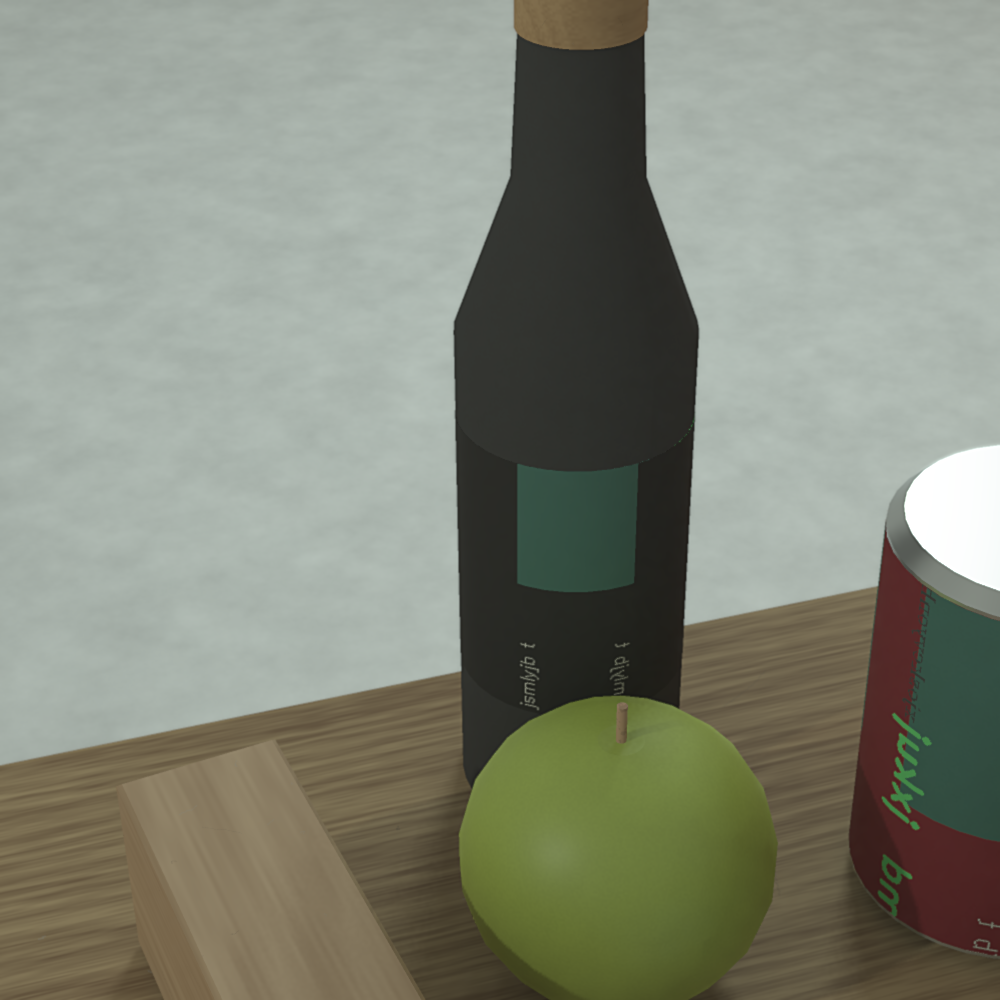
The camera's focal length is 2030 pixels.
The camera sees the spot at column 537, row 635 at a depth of 51 centimeters.
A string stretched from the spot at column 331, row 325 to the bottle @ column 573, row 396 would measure 183 centimeters.
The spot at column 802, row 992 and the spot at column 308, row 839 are 13 centimeters apart.
